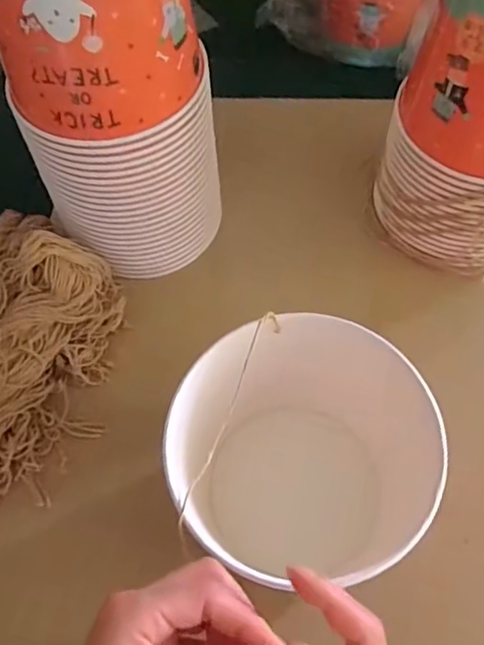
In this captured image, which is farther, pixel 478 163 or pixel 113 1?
pixel 478 163

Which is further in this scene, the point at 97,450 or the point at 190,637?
the point at 97,450

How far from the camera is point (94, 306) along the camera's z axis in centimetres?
51.3

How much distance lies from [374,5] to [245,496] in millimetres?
558

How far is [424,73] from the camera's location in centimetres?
44.6

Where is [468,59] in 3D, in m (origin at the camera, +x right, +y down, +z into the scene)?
(0.158, -0.185, 0.399)

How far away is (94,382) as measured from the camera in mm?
509

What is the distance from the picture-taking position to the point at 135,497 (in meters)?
0.47

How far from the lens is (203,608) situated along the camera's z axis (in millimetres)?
261

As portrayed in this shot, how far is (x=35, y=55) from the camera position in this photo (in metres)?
0.36

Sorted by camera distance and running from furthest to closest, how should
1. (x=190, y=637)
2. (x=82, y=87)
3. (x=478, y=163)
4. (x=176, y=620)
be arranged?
(x=478, y=163) > (x=82, y=87) > (x=190, y=637) > (x=176, y=620)

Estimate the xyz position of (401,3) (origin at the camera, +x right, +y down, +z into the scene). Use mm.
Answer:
(178, -356, 630)

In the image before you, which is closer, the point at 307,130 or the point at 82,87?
the point at 82,87

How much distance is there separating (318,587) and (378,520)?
17.5 centimetres

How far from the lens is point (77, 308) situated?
1.647ft

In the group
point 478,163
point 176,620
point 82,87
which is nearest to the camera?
point 176,620

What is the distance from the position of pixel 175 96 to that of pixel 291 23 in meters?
0.41

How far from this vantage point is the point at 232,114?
0.63m

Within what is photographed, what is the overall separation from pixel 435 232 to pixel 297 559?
0.997 feet

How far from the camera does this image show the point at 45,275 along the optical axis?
1.595 ft

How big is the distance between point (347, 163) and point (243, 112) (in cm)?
13.4

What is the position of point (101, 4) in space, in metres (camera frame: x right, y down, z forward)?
(-0.085, -0.193, 0.335)

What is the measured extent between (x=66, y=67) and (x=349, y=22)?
1.472 feet
